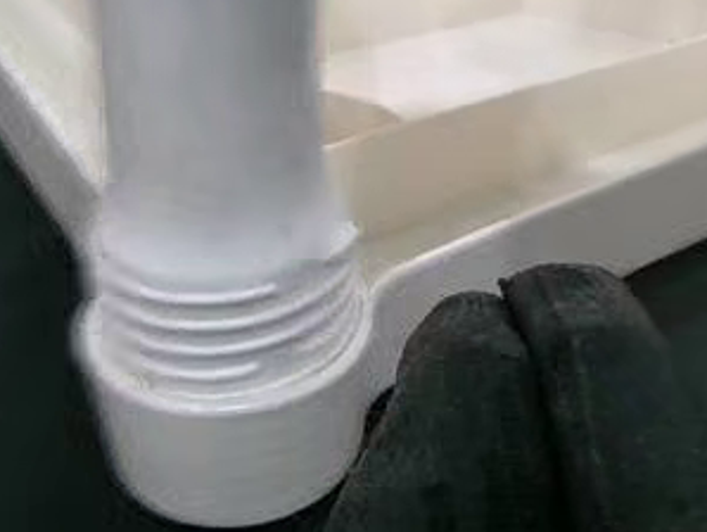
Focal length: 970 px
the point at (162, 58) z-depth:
12.4 cm
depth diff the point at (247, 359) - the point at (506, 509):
7.9 cm
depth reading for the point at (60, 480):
16.9 cm
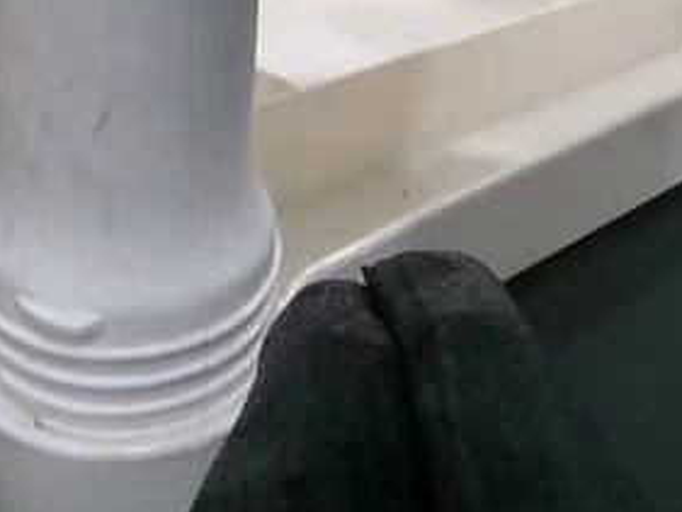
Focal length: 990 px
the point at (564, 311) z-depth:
20.8 cm
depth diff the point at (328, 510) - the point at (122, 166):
-4.3 cm
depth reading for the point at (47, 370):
11.5 cm
